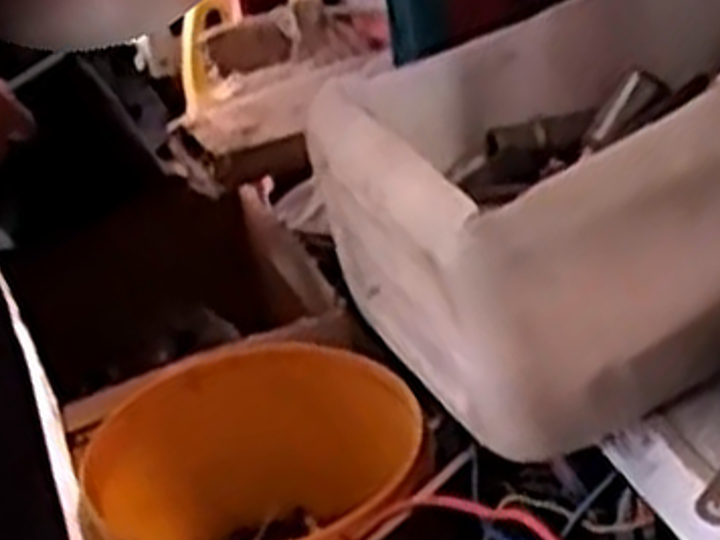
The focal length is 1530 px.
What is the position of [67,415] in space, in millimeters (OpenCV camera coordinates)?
(-217, 108, 1149)

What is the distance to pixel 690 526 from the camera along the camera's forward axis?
27.28 inches

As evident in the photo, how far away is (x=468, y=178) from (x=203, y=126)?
461 mm

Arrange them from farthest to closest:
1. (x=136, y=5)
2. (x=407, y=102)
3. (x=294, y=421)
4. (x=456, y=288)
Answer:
(x=136, y=5) → (x=294, y=421) → (x=407, y=102) → (x=456, y=288)

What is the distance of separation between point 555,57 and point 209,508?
0.51 m

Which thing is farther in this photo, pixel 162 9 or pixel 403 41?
pixel 162 9

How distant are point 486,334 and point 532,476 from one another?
270 mm

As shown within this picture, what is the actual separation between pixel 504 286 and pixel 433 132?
0.22m

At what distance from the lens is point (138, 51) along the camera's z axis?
4.794 ft

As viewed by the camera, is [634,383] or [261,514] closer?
[634,383]

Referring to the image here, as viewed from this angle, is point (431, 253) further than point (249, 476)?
No

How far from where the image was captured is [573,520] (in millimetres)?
878

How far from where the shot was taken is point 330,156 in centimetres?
79.5

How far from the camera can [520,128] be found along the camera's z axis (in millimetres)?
897

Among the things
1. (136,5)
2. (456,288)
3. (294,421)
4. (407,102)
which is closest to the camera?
(456,288)

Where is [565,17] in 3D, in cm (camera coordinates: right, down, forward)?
(12.0, -14.8, 88.9)

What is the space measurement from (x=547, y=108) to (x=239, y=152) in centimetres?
42.8

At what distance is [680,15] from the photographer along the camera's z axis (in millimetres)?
927

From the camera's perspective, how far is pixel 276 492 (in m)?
1.25

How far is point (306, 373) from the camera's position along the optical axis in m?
1.22

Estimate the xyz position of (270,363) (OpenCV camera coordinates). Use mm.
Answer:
(-69, 72, 1187)

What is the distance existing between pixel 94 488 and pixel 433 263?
54.0cm

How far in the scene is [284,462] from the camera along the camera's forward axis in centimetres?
123.9
